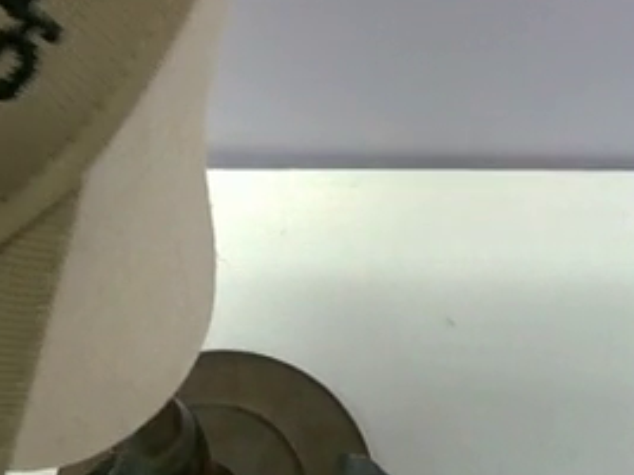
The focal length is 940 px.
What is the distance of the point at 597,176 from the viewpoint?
1.641 ft

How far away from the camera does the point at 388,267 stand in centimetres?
48.8

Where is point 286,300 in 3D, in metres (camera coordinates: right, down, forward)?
(-0.016, 0.033, 0.486)

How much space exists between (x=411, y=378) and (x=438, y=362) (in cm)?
1.5

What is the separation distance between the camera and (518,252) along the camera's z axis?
48.3 centimetres

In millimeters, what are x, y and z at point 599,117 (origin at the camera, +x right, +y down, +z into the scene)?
(138, -58, 483)

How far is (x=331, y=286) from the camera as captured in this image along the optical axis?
48.7 cm

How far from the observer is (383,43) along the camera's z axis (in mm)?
458

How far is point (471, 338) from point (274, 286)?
105 millimetres

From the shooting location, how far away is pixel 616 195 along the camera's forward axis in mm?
492

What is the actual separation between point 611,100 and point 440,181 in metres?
0.093

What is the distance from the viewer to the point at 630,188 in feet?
1.618

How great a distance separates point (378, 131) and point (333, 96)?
0.035 meters

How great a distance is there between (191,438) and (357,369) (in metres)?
0.117

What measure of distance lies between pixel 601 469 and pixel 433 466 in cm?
7.4

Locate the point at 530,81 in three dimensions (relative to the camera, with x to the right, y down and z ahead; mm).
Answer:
(101, -73, 468)

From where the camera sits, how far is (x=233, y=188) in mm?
530

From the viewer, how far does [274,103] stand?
1.642 feet
